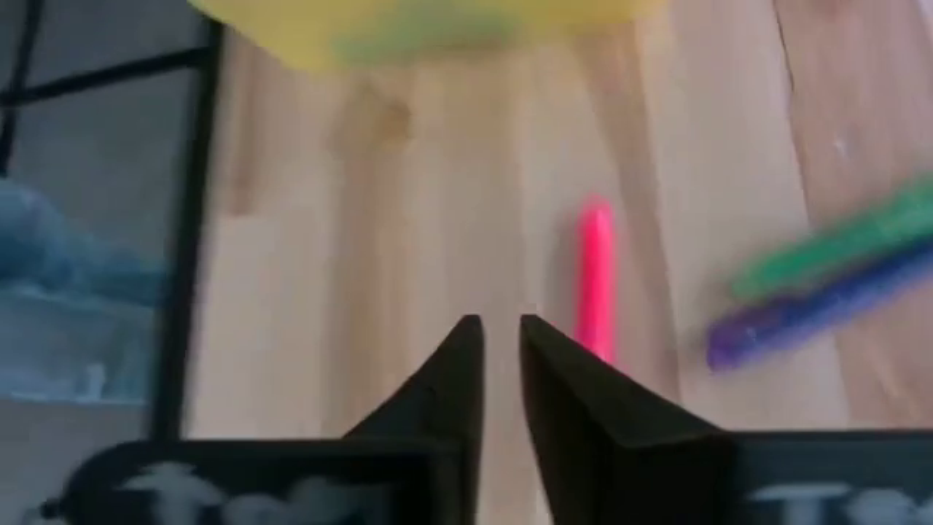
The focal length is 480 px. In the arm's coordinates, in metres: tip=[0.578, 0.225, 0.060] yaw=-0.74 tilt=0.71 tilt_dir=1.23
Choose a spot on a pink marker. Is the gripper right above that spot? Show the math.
Pink marker: at (598, 232)
Spot straight below the gripper: (548, 359)
Error right in the image ≈ 0.020 m
Error up in the image ≈ 0.042 m
Image right, in the arm's axes = (cos(yaw), sin(yaw)) = (cos(-0.74), sin(-0.74)) = (0.738, -0.674)
Image up, in the arm's axes = (-sin(yaw), cos(yaw)) = (0.674, 0.738)
Move = error right · image right + error up · image up = 0.020 · (0.738, -0.674) + 0.042 · (0.674, 0.738) = (0.043, 0.018) m
New position = tip + move = (0.578, 0.225) + (0.043, 0.018) = (0.621, 0.243) m
Length of the move = √(0.043² + 0.018²) = 0.047 m
Lined up (within 0.02 m)? 0.047 ≥ 0.02, so no
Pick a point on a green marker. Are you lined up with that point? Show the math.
Green marker: at (895, 223)
Spot straight below the gripper: (548, 359)
Error right in the image ≈ 0.105 m
Error up in the image ≈ 0.036 m
Image right, in the arm's axes = (cos(yaw), sin(yaw)) = (cos(-0.74), sin(-0.74)) = (0.738, -0.674)
Image up, in the arm's axes = (-sin(yaw), cos(yaw)) = (0.674, 0.738)
Move = error right · image right + error up · image up = 0.105 · (0.738, -0.674) + 0.036 · (0.674, 0.738) = (0.102, -0.044) m
New position = tip + move = (0.578, 0.225) + (0.102, -0.044) = (0.680, 0.181) m
Length of the move = √(0.102² + (-0.044)²) = 0.111 m
Lined up (within 0.02 m)? 0.111 ≥ 0.02, so no
